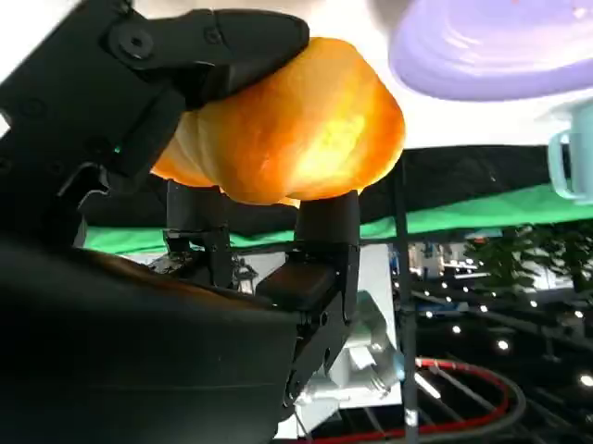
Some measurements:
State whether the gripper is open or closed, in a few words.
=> Partly open, around an object
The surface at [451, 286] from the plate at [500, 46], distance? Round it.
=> 4.9 m.
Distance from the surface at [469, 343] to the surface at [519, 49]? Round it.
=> 5.3 m.
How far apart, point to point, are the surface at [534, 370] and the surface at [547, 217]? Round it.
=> 5.0 m.
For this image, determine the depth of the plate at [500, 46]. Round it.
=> 0.2 m.
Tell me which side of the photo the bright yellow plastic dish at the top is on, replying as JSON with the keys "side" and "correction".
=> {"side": "right", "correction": "The plastic dish at the top is light purple, not bright yellow."}
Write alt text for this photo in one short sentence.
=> A black robotic gripper holds a golden-brown bread roll near a white surface with a light purple dish.
